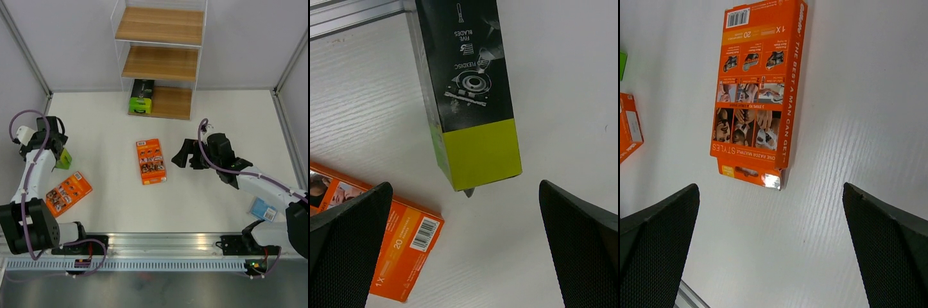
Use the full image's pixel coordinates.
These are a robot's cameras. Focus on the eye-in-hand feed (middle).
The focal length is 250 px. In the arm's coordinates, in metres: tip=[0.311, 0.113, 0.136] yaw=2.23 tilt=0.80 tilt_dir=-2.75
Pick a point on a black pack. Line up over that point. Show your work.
Black pack: pixel (471, 90)
Where the gripper would land: (451, 175)
Gap right in the picture ≈ 0.015 m
Gap up in the picture ≈ 0.060 m
Picture right, in the arm's axes = (cos(yaw), sin(yaw)) = (cos(2.23), sin(2.23)) = (-0.612, 0.790)
Picture up, in the arm's axes = (-sin(yaw), cos(yaw)) = (-0.790, -0.612)
Move = gap right × picture right + gap up × picture up = 0.015 × (-0.612, 0.790) + 0.060 × (-0.790, -0.612) = (-0.057, -0.025) m
Goal = tip + move = (0.311, 0.113) + (-0.057, -0.025) = (0.254, 0.088) m
Distance to move = √((-0.057)² + (-0.025)²) = 0.062 m
Lined up before the move (within 0.02 m)? 0.062 ≥ 0.02, so no
